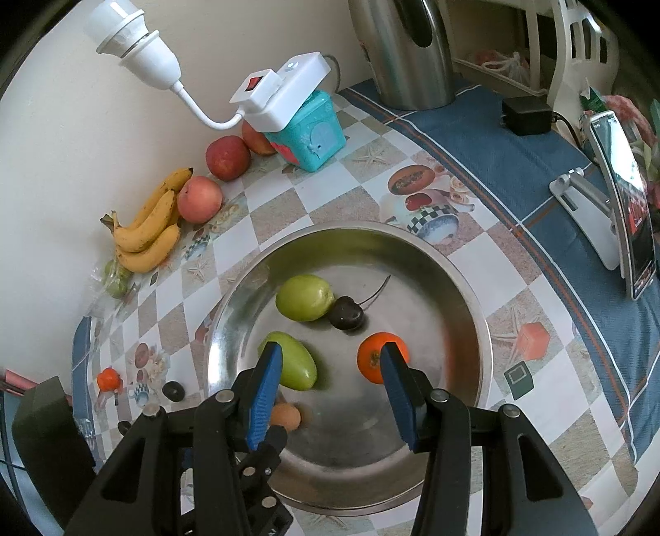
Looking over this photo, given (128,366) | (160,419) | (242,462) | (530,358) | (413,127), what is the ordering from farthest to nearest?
1. (128,366)
2. (413,127)
3. (530,358)
4. (242,462)
5. (160,419)

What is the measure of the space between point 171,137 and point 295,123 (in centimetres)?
27.6

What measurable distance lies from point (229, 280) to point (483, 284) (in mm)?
258

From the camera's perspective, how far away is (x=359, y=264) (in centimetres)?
21.9

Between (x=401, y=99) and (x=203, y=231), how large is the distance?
35.0cm

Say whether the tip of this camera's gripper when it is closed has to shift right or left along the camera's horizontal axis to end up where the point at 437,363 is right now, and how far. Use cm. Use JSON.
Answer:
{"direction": "right", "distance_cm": 7.8}

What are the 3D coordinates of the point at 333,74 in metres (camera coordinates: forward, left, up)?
(0.342, -0.008, 0.379)

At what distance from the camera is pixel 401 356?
101 millimetres

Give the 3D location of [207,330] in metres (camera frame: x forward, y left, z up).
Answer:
(0.262, 0.139, -0.054)

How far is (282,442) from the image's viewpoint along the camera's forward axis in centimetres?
14.2

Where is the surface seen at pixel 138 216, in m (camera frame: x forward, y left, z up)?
(0.344, 0.339, 0.120)

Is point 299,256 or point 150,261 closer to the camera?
point 299,256

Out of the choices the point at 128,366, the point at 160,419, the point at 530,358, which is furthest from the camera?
the point at 128,366

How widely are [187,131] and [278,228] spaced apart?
284 mm

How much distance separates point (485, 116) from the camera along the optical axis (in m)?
0.237

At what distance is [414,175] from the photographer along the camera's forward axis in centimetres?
23.7

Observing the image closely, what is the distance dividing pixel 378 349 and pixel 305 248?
0.113 m

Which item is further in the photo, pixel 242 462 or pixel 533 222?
pixel 533 222

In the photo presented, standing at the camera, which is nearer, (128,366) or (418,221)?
(418,221)

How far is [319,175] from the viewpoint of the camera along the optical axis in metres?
0.291

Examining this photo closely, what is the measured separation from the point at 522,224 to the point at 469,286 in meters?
0.102

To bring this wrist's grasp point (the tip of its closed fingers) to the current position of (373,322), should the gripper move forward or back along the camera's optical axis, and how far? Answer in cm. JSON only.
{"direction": "forward", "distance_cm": 7.1}

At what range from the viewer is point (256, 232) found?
0.945 feet

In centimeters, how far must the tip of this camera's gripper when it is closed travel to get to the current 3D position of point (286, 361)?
6.4

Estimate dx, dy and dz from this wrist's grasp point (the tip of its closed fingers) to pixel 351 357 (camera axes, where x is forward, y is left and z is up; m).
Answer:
(0.067, -0.017, -0.023)

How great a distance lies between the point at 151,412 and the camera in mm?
62

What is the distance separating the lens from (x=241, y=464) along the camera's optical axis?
110 mm
